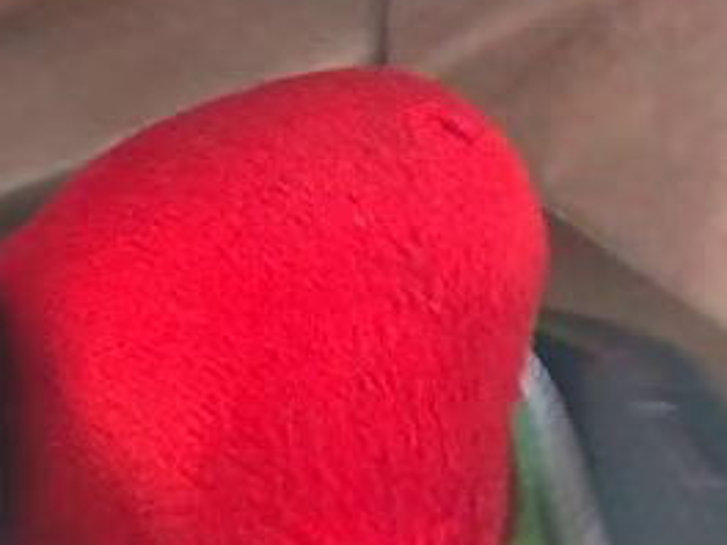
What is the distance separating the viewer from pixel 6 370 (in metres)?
0.090

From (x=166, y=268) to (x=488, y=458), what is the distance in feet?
0.094

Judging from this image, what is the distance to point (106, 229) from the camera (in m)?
0.091

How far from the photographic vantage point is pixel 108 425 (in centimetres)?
8.2

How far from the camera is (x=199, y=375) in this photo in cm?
8.3

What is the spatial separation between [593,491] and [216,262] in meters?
0.034

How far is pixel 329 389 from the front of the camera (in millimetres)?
83

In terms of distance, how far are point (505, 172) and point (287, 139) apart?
0.063 ft

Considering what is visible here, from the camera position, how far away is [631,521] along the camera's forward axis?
84mm

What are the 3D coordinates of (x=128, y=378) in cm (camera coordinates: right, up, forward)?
(-1.8, -0.8, 8.3)

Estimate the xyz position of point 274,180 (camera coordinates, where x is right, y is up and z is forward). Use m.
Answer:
(-0.008, 0.008, 0.090)

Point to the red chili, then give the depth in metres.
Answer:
(260, 372), 0.083 metres

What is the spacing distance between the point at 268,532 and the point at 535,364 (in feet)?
0.092

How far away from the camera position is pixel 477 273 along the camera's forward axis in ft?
0.293

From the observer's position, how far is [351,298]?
0.280 feet
